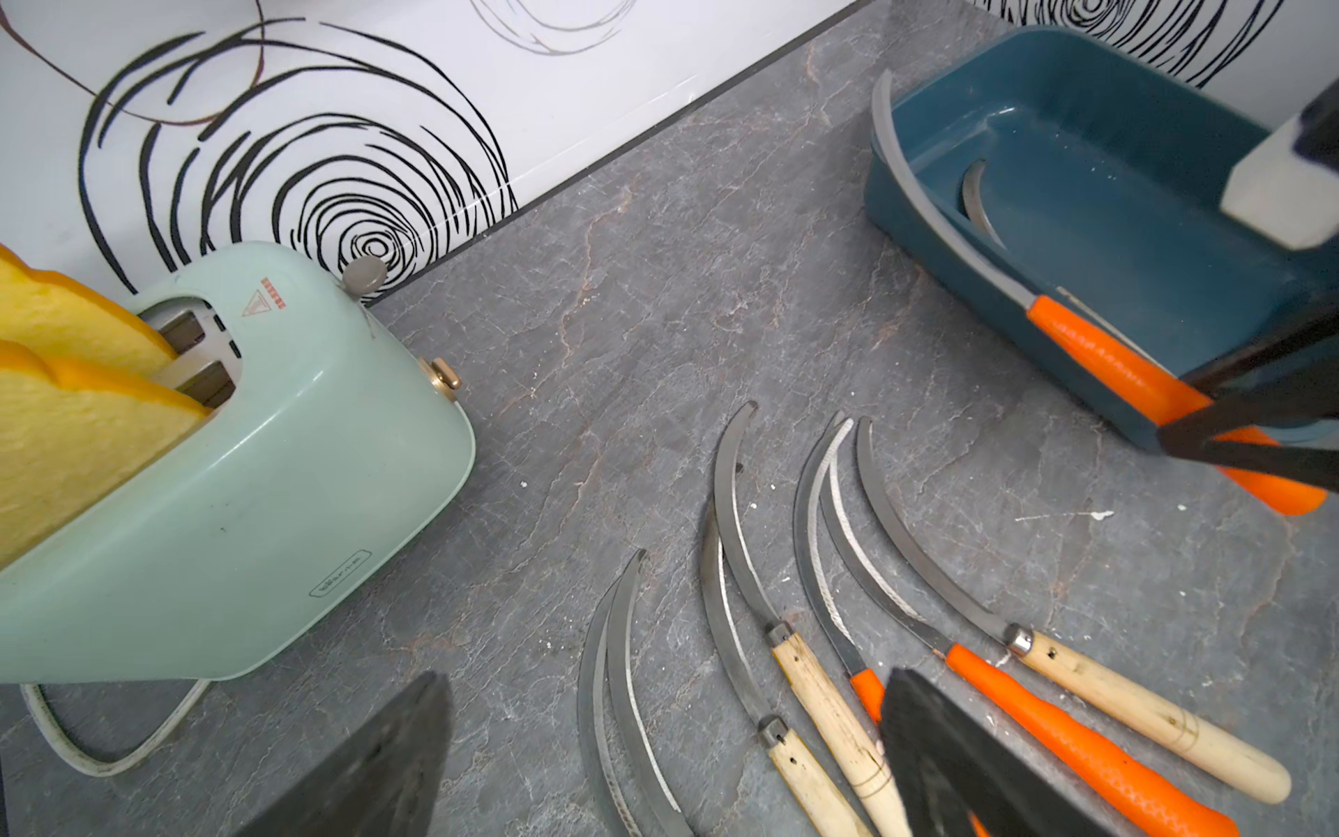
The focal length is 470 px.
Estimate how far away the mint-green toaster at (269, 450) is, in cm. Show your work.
Actual size: about 22.7 cm
Opposite edges: (155, 678), (348, 295)
Apparent size = sqrt((348 - 155)^2 + (678 - 295)^2) = 429 px
Distance from the camera = focal length * actual size / apparent size = 470 * 22.7 / 429 = 24.9 cm
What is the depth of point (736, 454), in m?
0.359
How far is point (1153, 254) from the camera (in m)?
0.405
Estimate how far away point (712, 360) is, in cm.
39.7
